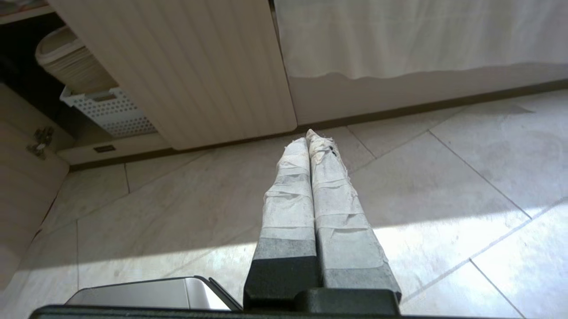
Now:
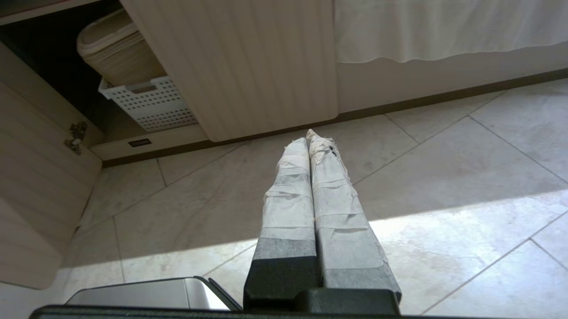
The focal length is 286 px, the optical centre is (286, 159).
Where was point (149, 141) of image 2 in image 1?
[113, 148]
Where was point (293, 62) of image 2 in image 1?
[243, 76]
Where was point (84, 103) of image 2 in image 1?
[57, 106]
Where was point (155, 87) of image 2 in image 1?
[115, 96]
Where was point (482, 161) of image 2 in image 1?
[435, 179]
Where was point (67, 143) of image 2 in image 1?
[30, 148]
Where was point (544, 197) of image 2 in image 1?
[490, 218]
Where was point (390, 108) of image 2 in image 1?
[351, 121]
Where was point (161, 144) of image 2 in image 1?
[125, 150]
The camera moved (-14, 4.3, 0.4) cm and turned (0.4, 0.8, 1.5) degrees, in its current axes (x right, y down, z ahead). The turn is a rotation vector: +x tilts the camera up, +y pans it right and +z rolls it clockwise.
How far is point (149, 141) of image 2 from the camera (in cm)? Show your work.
Match in image 1: (113, 148)
Lens distortion: small
Without the rotation = (113, 148) rotated by (-0.4, -0.8, -1.5) degrees = (107, 155)
Parallax in x = 107 - 149 = -42 px
Pixels from centre = 107 - 286 = -179 px
Depth = (focal length * move right - pixels from centre * move ahead) / parallax = (286 * (-14) - (-179) * 0.4) / (-42) = (-4004 - (-71.6)) / (-42) = -3932.4 / (-42) = 93.6 cm
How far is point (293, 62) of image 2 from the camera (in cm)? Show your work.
Match in image 1: (243, 76)
Lens distortion: small
Without the rotation = (243, 76) rotated by (-0.4, -0.8, -1.5) degrees = (237, 79)
Parallax in x = 237 - 293 = -56 px
Pixels from centre = 237 - 286 = -49 px
Depth = (focal length * move right - pixels from centre * move ahead) / parallax = (286 * (-14) - (-49) * 0.4) / (-56) = (-4004 - (-19.6)) / (-56) = -3984.4 / (-56) = 71.2 cm
